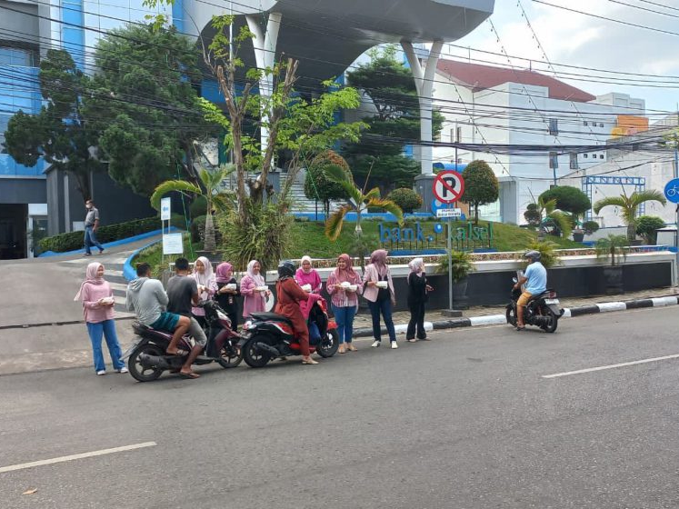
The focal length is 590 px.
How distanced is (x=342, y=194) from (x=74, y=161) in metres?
13.8

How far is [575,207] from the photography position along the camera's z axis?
104ft

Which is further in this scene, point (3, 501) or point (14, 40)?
point (14, 40)

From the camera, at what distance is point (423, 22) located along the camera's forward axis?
27993 millimetres

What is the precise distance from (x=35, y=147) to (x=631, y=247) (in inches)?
974

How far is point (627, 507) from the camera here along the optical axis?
385 centimetres

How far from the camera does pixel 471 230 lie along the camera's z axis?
19500 millimetres

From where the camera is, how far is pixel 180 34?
2673 cm

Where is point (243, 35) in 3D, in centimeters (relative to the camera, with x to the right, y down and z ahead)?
(-205, -466, 1248)

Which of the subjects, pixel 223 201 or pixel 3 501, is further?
pixel 223 201

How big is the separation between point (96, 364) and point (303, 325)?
3108 millimetres

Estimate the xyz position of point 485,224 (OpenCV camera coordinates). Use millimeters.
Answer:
(5661, -1178, 22995)

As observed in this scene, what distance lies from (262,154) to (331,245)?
5.56 meters

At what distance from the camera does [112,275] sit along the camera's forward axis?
16175 mm

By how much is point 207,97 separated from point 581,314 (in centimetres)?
2645

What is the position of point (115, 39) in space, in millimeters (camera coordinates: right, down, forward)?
(-9961, -9572, 25929)

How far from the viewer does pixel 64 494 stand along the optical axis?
410 cm

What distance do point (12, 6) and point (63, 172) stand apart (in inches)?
414

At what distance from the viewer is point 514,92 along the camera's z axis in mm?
50003

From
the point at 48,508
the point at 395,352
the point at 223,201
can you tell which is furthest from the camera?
the point at 223,201

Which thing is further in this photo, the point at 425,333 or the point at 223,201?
the point at 223,201

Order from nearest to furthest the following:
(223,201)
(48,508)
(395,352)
(48,508) → (395,352) → (223,201)

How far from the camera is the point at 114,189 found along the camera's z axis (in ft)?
102
